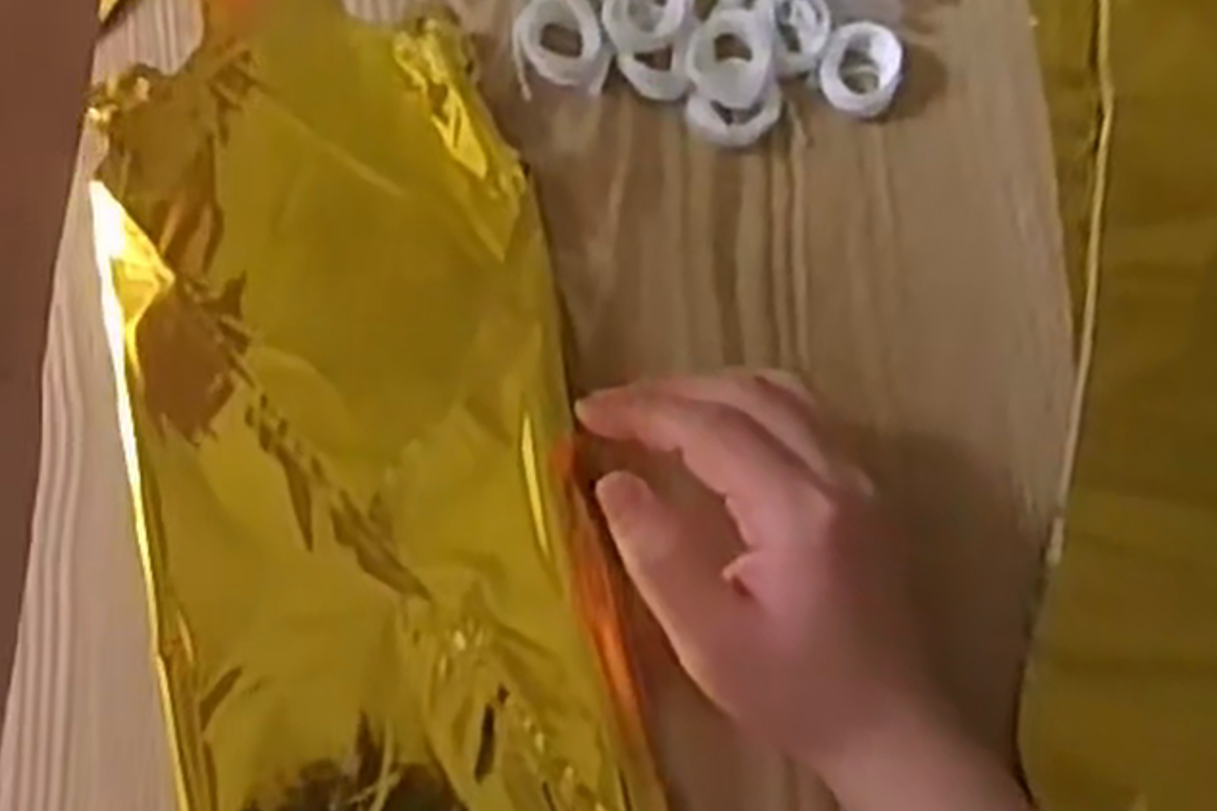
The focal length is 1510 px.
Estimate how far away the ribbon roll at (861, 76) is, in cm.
46.6
